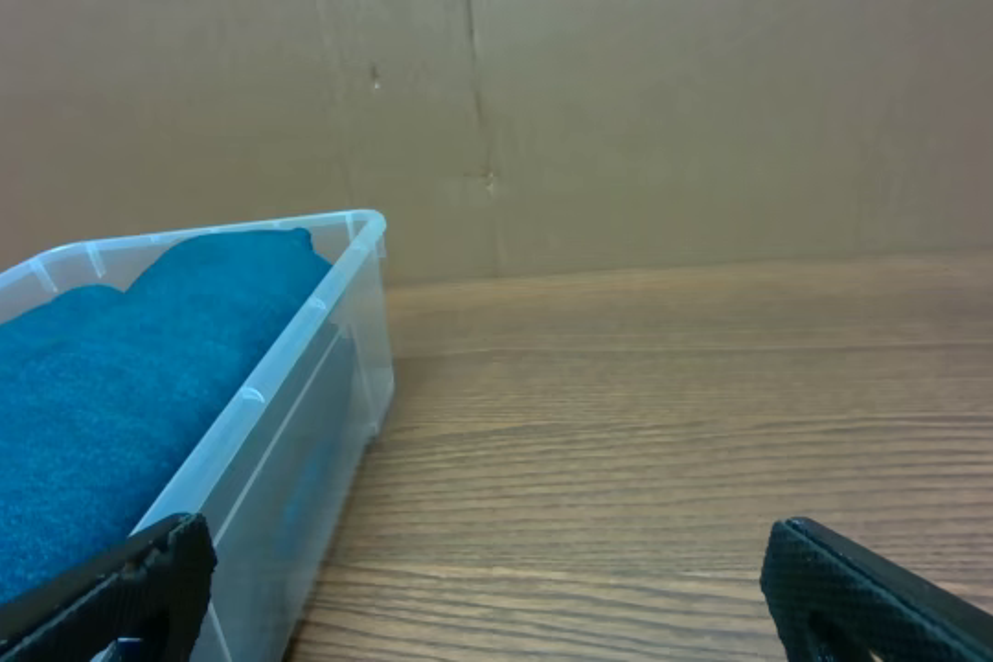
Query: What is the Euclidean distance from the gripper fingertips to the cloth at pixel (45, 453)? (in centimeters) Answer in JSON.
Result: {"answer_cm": 20.4}
